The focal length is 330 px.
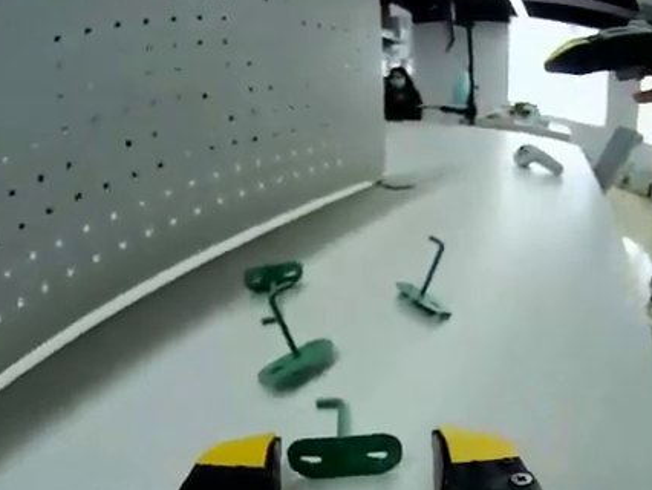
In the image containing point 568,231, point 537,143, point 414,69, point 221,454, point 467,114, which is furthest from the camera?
point 414,69

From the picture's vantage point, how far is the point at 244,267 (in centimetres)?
28.3

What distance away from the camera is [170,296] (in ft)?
0.814

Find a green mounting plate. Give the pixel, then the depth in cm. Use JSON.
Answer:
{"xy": [345, 454], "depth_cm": 10.4}

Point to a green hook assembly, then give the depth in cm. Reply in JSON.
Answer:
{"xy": [296, 357], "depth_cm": 16.9}

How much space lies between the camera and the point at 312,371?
0.542 ft

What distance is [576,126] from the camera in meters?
3.598

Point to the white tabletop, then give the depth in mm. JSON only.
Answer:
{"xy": [531, 291], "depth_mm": 213}

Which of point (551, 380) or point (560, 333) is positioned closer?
point (551, 380)

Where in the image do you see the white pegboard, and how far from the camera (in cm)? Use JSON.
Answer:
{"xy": [118, 138], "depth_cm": 20.9}

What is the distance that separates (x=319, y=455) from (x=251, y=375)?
7.4 centimetres

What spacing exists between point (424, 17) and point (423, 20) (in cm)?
7.0

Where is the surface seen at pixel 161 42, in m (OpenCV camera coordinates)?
(-0.139, -0.172, 0.208)

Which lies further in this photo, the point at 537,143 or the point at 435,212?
the point at 537,143

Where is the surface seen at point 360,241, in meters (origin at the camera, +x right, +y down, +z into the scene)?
(0.033, -0.004, 0.314)

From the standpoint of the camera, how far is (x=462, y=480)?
0.065m

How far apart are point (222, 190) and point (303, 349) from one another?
0.620 ft

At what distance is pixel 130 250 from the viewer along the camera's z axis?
9.44 inches

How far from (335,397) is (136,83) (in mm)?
267

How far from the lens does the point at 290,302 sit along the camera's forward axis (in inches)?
9.01

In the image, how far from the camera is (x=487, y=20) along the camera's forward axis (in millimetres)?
3845
